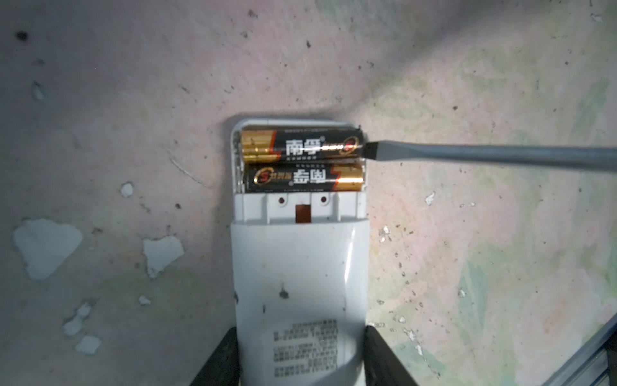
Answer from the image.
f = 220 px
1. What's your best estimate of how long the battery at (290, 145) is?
At its longest, the battery at (290, 145) measures roughly 0.043 m.
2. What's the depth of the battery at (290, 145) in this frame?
The distance between the lens and the battery at (290, 145) is 0.073 m.
